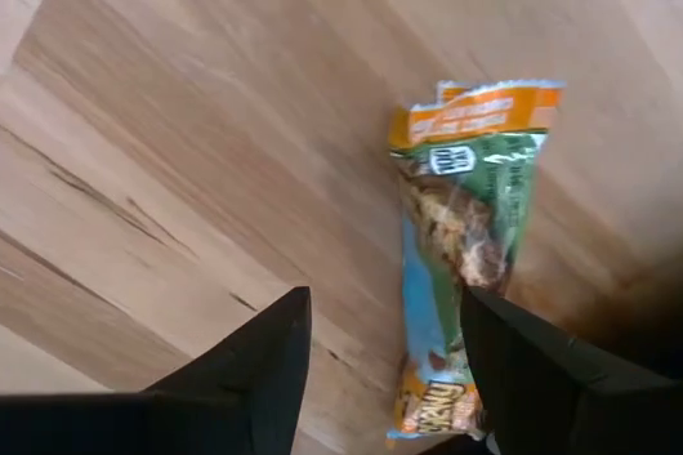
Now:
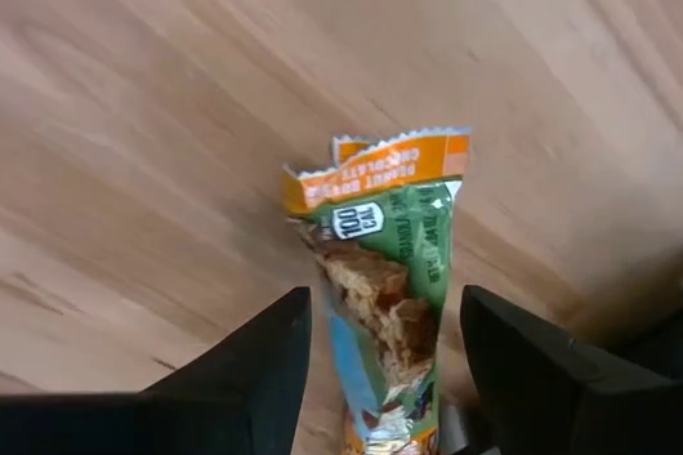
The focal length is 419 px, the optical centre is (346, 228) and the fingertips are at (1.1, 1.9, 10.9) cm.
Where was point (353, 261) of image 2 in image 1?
[445, 196]
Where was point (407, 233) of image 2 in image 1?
[494, 177]
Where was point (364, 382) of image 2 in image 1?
[433, 322]
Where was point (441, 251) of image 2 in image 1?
[522, 197]
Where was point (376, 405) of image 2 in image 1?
[444, 345]
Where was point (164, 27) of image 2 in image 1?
out of view
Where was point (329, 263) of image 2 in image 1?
[423, 197]
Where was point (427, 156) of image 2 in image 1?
[519, 106]
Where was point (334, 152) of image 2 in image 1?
[438, 94]
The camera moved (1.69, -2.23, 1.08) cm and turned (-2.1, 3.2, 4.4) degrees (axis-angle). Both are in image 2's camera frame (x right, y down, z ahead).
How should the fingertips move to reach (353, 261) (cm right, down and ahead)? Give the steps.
Same point in image 1: (445, 196)
Lens distortion: small
Without the rotation = (445, 196) rotated by (2.1, -3.2, -4.4) degrees = (418, 174)
Parallax in y = 174 − 261 = -87 px
Pixels from centre = 174 − 228 = -54 px
Depth = (focal length × move down − pixels from centre × move ahead) ÷ parallax = (419 × (-2.23) − (-54) × 1.08) ÷ (-87) = (-934.37 − (-58.32)) ÷ (-87) = -876.05 ÷ (-87) = 10.1 cm
Right of the camera = (x − centre x) × depth ÷ focal length = (353 − 346) × 10.1 ÷ 419 = 0.2 cm
Down from the camera = (y − centre y) × depth ÷ focal length = (261 − 228) × 10.1 ÷ 419 = 0.8 cm
From the fingertips = (right, down, depth) − fingertips = (0.2, 0.8, 10.1) − (1.1, 1.9, 10.9) = (-0.9, -1.1, -0.8) cm
Is that point where the fingertips would close? maybe
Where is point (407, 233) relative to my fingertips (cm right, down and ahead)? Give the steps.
Same point in image 1: (494, 177)
Lens distortion: small
Without the rotation = (494, 177) rotated by (2.1, -3.2, -4.4) degrees = (464, 152)
Parallax in y = 152 − 233 = -81 px
Pixels from centre = 152 − 228 = -76 px
Depth = (focal length × move down − pixels from centre × move ahead) ÷ parallax = (419 × (-2.23) − (-76) × 1.08) ÷ (-81) = (-934.37 − (-82.08)) ÷ (-81) = -852.29 ÷ (-81) = 10.5 cm
Right of the camera = (x − centre x) × depth ÷ focal length = (407 − 346) × 10.5 ÷ 419 = 1.5 cm
Down from the camera = (y − centre y) × depth ÷ focal length = (233 − 228) × 10.5 ÷ 419 = 0.1 cm
From the fingertips = (right, down, depth) − fingertips = (1.5, 0.1, 10.5) − (1.1, 1.9, 10.9) = (0.4, -1.8, -0.4) cm
Is that point where the fingertips would close? maybe
